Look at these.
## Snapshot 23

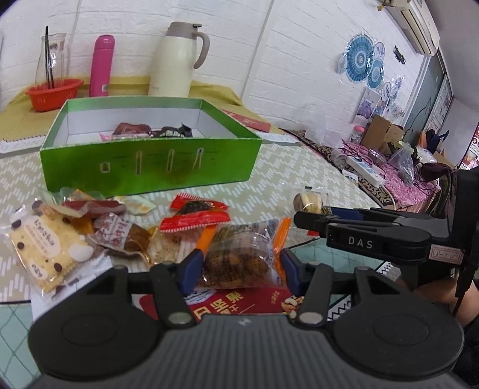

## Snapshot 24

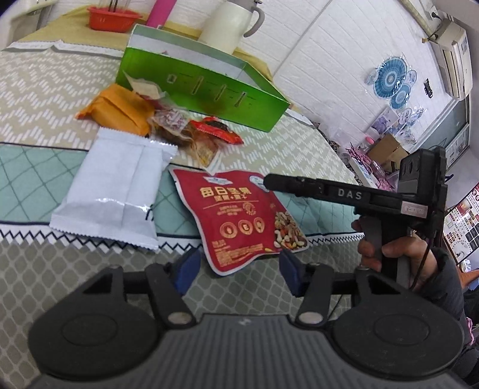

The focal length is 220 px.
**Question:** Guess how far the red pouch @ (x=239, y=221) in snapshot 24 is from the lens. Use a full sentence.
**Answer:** The image puts the red pouch @ (x=239, y=221) in snapshot 24 at a depth of 193 millimetres.

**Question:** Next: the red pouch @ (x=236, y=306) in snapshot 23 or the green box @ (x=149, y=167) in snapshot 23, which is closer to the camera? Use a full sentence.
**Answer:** For the red pouch @ (x=236, y=306) in snapshot 23 versus the green box @ (x=149, y=167) in snapshot 23, closer to the camera is the red pouch.

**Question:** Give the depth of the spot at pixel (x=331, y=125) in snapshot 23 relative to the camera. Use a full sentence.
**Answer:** The camera is separated from the spot at pixel (x=331, y=125) in snapshot 23 by 1212 millimetres.

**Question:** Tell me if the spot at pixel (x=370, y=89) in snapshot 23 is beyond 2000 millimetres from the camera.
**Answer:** No.

